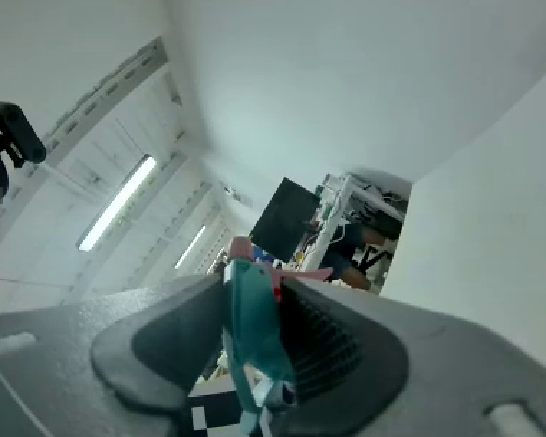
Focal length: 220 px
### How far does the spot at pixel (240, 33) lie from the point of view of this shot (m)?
0.994 m.

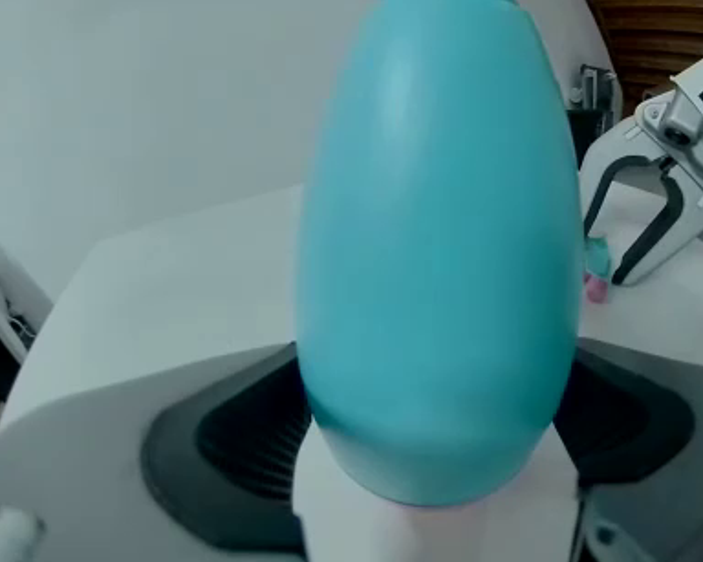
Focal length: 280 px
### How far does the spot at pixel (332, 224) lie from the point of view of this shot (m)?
0.060 m.

